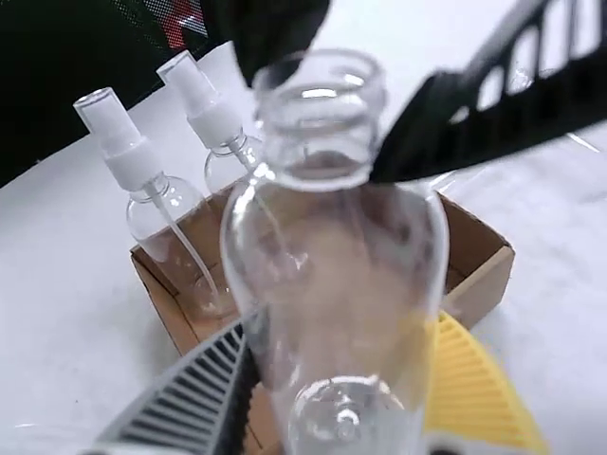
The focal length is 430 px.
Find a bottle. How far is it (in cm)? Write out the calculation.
Position in the image: (167, 209)
Edges: (128, 224), (187, 182)
Apparent size = √((187 − 128)² + (224 − 182)²) = 72 px
Real size ≈ 3.7 cm
Depth = focal length × real size / apparent size = 430 × 3.7 / 72 = 22.1 cm
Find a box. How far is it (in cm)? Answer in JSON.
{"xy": [469, 263], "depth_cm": 25.1}
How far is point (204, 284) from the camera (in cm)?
27.1
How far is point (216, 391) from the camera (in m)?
0.09
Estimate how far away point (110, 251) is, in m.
0.36
